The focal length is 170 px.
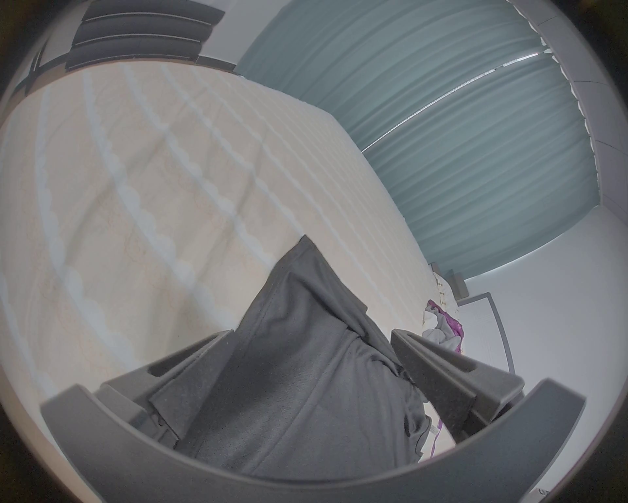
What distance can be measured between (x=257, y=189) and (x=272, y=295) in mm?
139

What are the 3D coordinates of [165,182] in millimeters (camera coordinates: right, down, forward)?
(-144, -66, 125)

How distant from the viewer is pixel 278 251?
198 millimetres

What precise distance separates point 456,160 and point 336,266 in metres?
1.53

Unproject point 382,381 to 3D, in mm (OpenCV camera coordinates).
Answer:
(119, 224, 235)

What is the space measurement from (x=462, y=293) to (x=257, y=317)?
1971 mm

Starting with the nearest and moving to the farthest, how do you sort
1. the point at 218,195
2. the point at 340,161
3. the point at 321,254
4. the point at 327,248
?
the point at 218,195 → the point at 321,254 → the point at 327,248 → the point at 340,161

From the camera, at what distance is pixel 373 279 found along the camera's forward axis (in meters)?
0.35

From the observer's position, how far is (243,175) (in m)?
0.20

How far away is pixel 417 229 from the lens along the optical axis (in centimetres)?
145.9

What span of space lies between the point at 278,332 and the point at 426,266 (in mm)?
1248

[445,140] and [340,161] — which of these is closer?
[340,161]

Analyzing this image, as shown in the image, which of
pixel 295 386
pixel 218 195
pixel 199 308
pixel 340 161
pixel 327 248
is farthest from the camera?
pixel 340 161

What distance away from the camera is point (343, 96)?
1.07 meters

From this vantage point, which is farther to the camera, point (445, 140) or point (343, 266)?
point (445, 140)

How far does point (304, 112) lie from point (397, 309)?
28.76 inches

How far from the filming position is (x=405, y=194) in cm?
134.0

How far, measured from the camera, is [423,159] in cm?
111.8

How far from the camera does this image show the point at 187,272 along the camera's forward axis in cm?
11.9

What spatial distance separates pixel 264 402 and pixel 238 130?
35.8cm

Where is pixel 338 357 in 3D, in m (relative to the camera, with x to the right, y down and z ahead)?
(0.032, 0.133, 0.191)

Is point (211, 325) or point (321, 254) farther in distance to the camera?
point (321, 254)

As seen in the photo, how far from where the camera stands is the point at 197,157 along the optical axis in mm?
160
